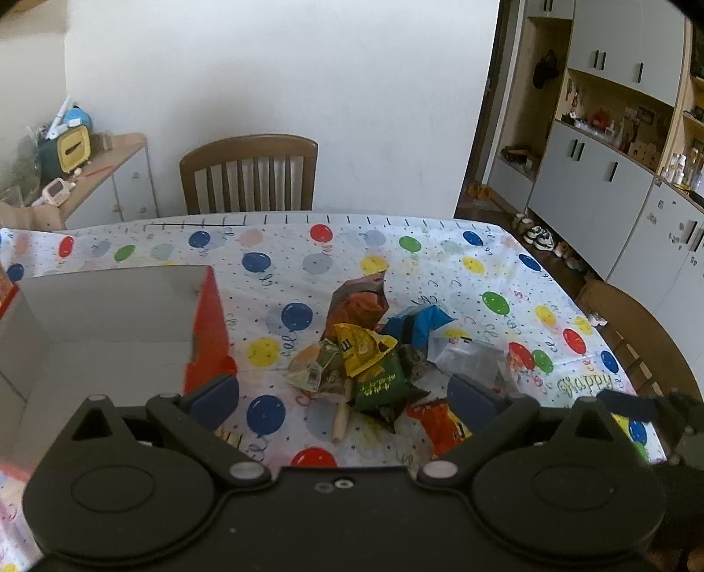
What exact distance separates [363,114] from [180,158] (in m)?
0.675

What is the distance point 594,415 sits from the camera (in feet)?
0.219

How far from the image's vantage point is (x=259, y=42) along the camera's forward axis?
2.584 feet

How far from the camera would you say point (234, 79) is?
859 mm

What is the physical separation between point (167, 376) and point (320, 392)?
0.164 m

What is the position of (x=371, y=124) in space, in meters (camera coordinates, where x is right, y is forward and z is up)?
(0.091, 1.054, 0.628)

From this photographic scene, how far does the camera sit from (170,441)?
2.72 inches

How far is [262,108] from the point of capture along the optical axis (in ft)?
3.121

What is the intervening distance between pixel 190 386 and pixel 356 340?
16.4cm

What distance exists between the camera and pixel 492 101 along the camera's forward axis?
233.0 cm

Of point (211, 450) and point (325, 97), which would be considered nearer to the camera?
point (211, 450)

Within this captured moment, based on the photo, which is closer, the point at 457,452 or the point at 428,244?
the point at 457,452

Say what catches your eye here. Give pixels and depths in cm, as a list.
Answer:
- balloon tablecloth [308, 247]: 50.9 cm
- wooden chair [251, 172]: 97.8 cm
- open red box [207, 326]: 26.1 cm
- brown packet [359, 304]: 33.2 cm
- cluttered sideboard [101, 176]: 66.0 cm

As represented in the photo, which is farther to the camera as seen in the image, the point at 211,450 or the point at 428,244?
the point at 428,244

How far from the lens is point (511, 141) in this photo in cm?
248.0

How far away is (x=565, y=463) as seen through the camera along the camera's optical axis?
51mm

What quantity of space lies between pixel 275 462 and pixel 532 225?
8.302 ft

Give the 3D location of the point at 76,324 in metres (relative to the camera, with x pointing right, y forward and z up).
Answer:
(-0.322, 0.294, -0.029)
